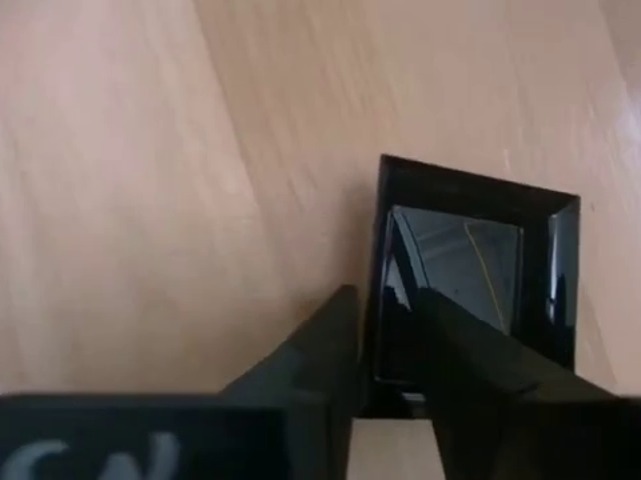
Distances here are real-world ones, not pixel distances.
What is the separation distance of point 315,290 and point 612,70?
0.14 meters

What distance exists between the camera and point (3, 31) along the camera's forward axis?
10.9 cm

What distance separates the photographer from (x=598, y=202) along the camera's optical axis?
5.74 inches

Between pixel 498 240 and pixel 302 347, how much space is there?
6.8cm

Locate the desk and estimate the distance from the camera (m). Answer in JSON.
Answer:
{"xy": [99, 200], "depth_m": 0.108}

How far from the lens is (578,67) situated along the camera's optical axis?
0.498 ft

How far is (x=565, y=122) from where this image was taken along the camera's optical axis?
5.79 inches

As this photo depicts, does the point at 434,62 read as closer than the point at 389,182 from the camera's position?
No

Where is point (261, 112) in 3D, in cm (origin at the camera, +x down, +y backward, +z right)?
(-3.5, -12.1, -1.6)

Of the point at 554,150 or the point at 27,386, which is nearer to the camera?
the point at 27,386

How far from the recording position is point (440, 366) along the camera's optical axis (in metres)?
0.09

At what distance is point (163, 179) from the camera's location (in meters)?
0.11

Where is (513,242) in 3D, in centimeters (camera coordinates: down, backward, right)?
(0.1, -11.4, 5.2)

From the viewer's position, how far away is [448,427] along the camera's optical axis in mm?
82

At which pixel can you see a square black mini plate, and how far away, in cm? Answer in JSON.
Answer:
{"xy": [478, 272], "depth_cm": 11.1}

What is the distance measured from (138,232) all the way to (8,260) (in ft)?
0.09

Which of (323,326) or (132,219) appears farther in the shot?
(132,219)

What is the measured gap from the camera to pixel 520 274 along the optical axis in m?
0.11

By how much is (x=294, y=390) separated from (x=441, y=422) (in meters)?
0.04
